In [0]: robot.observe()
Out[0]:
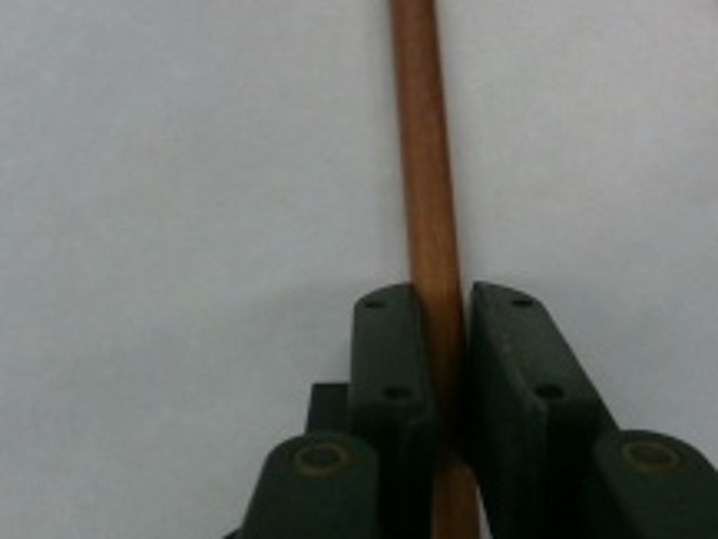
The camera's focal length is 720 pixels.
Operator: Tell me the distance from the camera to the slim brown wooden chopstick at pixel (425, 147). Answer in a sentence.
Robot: From where the picture was taken, the slim brown wooden chopstick at pixel (425, 147) is about 10.5 cm away.
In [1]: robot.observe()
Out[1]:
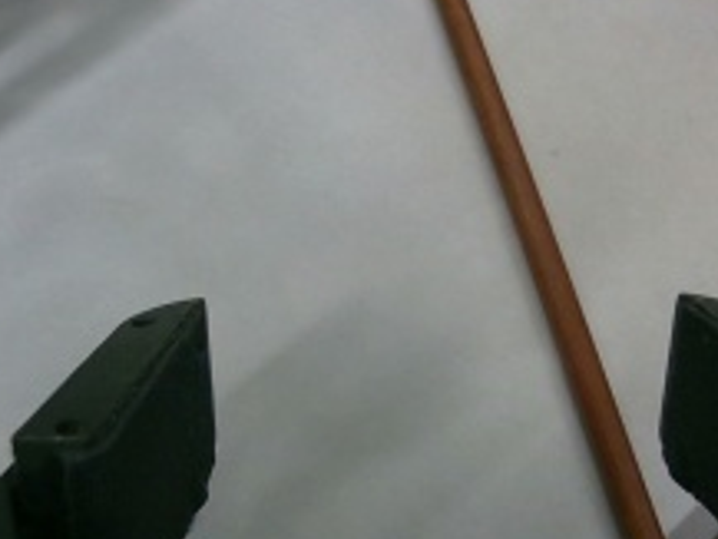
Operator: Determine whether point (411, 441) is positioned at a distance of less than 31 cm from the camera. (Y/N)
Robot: Y
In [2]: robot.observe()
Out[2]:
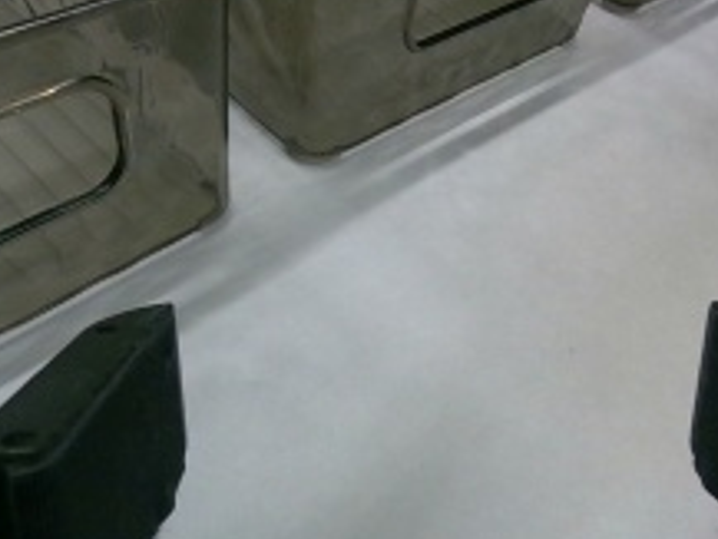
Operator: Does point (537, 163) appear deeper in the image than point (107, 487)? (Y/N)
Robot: Y
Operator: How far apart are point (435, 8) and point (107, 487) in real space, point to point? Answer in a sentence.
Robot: The segment joining point (435, 8) and point (107, 487) has a length of 25.9 cm.
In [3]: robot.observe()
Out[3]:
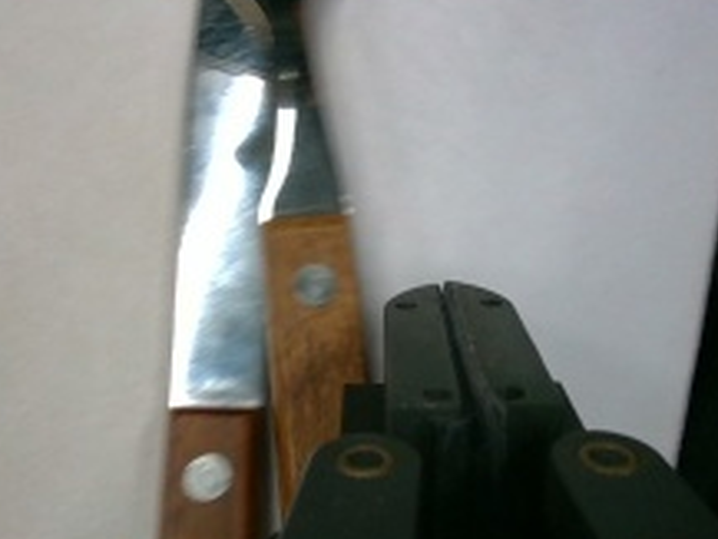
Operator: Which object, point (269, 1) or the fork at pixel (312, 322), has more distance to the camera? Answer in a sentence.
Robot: Of the two, point (269, 1) and the fork at pixel (312, 322), the farther is point (269, 1).
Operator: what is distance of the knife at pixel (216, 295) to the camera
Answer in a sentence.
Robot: The distance from the camera to the knife at pixel (216, 295) is 11.2 cm.
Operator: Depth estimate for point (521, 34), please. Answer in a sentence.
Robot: The depth of point (521, 34) is 12.9 cm.
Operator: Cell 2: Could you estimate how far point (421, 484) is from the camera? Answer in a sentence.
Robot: The camera sees point (421, 484) at a depth of 16.2 cm.
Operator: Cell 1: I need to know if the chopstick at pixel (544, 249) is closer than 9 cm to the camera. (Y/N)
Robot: N
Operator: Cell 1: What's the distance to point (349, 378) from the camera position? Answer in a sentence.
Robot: Judging by eye, point (349, 378) is 13.2 cm from the camera.
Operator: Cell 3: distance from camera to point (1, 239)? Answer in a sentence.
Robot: The range from the camera to point (1, 239) is 11.2 cm.
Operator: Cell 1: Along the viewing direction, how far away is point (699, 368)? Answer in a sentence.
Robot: Judging by eye, point (699, 368) is 8.7 cm from the camera.
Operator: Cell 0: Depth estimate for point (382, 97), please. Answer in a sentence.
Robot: From where the picture was taken, point (382, 97) is about 10.6 cm away.
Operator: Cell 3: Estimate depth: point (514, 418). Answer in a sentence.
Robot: Point (514, 418) appears at a camera distance of 7.1 cm.
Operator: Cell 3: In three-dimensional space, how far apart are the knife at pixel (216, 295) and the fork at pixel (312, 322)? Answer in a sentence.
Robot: Measured point to point, the knife at pixel (216, 295) and the fork at pixel (312, 322) are 1.8 cm apart.
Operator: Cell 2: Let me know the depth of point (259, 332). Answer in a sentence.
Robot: The photo places point (259, 332) at a depth of 18.5 cm.
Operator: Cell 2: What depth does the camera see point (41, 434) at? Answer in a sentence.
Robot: The camera is separated from point (41, 434) by 6.6 cm.
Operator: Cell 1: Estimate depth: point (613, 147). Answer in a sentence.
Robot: From the lens, point (613, 147) is about 14.4 cm away.
